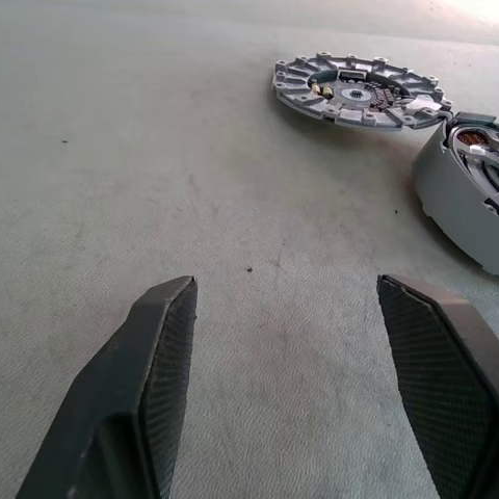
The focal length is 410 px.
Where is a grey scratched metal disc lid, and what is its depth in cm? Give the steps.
Location: (350, 90)
Edges: (272, 82), (449, 101)
Size in pixels = √((449 − 272)² + (101 − 82)²) = 178 px
Actual size ≈ 9.7 cm
Distance = focal length × actual size ÷ size in pixels = 410 × 9.7 ÷ 178 = 22.3 cm
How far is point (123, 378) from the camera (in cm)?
6.4
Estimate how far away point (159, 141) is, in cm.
16.7
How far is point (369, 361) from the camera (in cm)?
12.1
